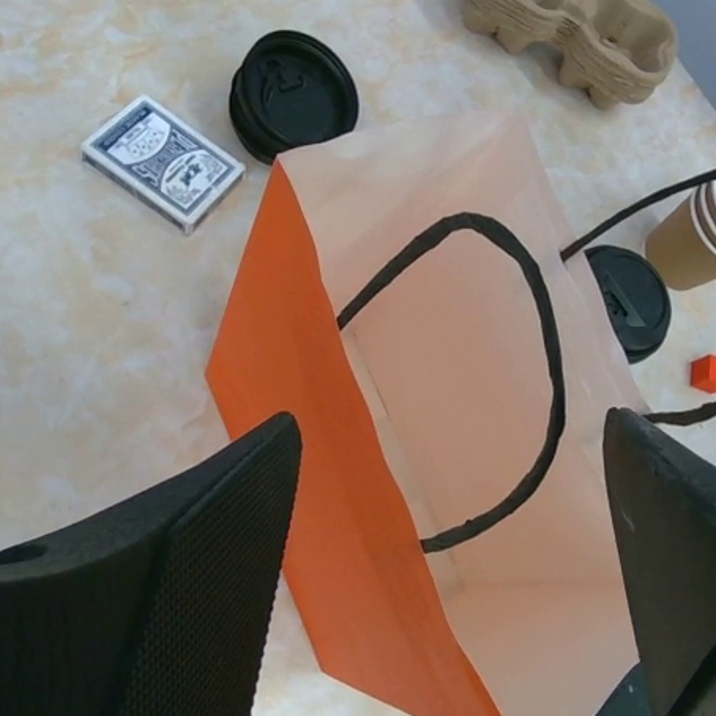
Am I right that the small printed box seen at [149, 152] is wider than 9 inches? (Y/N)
N.
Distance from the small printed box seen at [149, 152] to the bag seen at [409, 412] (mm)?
I get 260 millimeters.
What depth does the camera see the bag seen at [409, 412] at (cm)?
Close to 46.9 centimeters.
